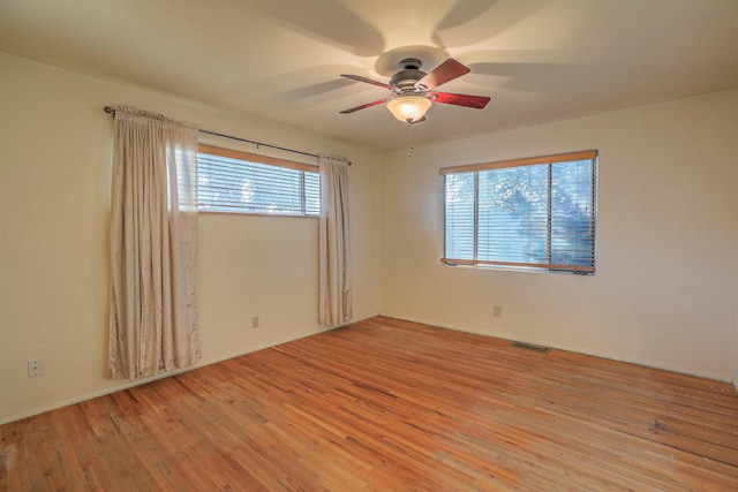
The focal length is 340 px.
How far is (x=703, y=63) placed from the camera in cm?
235

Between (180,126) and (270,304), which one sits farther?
(270,304)

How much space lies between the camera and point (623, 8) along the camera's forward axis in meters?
1.75

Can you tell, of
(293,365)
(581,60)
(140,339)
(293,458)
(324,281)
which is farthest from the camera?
(324,281)

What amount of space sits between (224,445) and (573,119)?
164 inches

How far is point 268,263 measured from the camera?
12.3ft

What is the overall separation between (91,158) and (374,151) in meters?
3.29

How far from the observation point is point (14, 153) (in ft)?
7.50

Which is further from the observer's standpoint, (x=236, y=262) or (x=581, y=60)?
(x=236, y=262)

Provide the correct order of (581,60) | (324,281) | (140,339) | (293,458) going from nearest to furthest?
1. (293,458)
2. (581,60)
3. (140,339)
4. (324,281)

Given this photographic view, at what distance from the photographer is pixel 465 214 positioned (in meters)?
4.37

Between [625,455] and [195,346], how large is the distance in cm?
326

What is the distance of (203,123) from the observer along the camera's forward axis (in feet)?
10.5

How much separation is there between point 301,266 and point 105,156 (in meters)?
2.13

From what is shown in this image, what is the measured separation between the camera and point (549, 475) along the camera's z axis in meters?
1.77

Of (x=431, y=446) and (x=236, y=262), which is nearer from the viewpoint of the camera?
(x=431, y=446)

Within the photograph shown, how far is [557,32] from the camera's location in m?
1.98

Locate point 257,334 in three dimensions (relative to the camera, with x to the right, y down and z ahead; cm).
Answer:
(-120, 96, 369)

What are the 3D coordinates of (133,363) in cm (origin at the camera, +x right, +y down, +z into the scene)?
(-186, 93, 269)

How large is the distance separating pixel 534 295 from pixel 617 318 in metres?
0.77

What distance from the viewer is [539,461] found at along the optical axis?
1.87 metres

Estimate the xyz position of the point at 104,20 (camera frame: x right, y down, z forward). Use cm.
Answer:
(-144, -123, 186)
